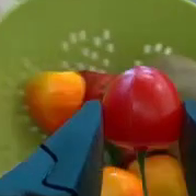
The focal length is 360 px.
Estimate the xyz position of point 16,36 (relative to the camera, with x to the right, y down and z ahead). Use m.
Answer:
(-0.041, -0.031, 0.179)

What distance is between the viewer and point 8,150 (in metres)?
0.17

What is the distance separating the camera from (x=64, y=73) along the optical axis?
0.19 meters

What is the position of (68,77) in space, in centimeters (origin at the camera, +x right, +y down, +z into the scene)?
(-1.5, -1.1, 19.0)

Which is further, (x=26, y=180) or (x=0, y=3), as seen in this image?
(x=0, y=3)

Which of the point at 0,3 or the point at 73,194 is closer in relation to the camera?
the point at 73,194

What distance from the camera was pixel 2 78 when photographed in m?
0.18

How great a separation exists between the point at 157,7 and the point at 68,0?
2.15 inches

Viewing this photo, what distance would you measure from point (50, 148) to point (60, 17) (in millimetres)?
136

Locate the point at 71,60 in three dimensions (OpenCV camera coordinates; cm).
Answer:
(-1.6, -2.3, 22.0)

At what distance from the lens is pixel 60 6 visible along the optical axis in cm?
19.4

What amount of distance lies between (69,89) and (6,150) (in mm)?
44

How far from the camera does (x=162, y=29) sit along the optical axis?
0.715 ft

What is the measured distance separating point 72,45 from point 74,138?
5.65 inches

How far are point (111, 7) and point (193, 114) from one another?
0.429 ft

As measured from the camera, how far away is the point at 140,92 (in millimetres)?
99

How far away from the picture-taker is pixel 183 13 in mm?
209

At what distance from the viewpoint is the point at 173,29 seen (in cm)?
21.6

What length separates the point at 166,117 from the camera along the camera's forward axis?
99 millimetres

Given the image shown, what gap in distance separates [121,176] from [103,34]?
3.70 inches
